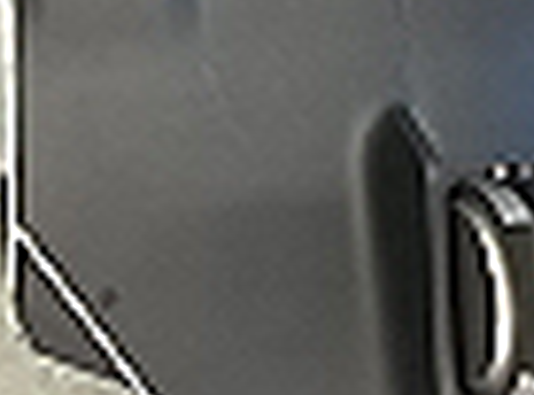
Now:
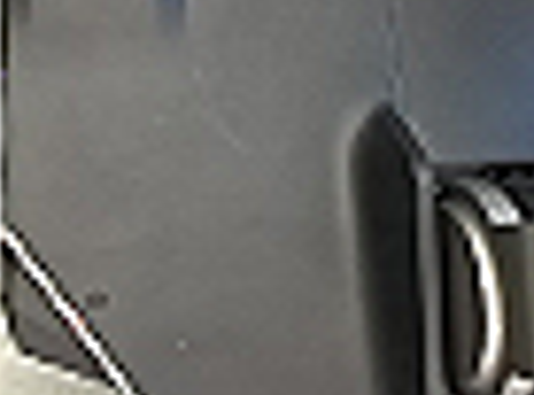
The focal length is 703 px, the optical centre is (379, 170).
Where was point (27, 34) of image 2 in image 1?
[41, 34]
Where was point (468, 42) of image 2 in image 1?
[477, 41]
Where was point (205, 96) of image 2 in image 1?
[216, 95]
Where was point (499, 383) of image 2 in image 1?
[508, 383]
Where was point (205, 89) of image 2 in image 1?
[216, 88]
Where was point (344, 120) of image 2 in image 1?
[355, 119]
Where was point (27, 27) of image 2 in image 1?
[41, 26]
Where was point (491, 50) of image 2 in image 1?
[500, 49]
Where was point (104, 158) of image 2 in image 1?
[116, 157]
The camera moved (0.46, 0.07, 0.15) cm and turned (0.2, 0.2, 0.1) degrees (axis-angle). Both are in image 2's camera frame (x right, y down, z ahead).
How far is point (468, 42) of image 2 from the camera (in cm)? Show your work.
In image 1: (477, 41)
Lens distortion: small
Without the rotation = (477, 41) rotated by (-0.2, -0.2, -0.1) degrees = (474, 43)
Disparity in x = 474 - 468 = 6 px, too small to triangulate
Depth by eye ≈ 50.3 cm
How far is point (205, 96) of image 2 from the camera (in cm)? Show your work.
In image 1: (216, 95)
Lens distortion: small
Without the rotation = (216, 95) rotated by (-0.2, -0.2, -0.1) degrees = (213, 98)
Disparity in x = 213 - 205 = 8 px, too small to triangulate
Depth by eye ≈ 40.3 cm
